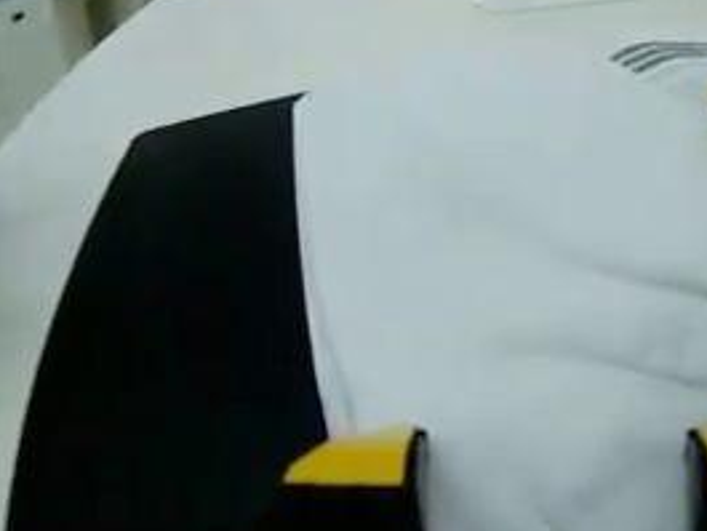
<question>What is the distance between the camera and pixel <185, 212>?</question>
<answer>249 millimetres.</answer>
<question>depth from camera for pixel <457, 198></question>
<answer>208 millimetres.</answer>
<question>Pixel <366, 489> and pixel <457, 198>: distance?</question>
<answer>136 millimetres.</answer>
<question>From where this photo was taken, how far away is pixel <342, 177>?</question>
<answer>242 millimetres.</answer>
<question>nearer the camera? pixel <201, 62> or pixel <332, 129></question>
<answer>Pixel <332, 129>.</answer>
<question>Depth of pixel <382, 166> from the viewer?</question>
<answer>241 millimetres.</answer>
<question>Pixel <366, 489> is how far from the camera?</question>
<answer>95 millimetres.</answer>
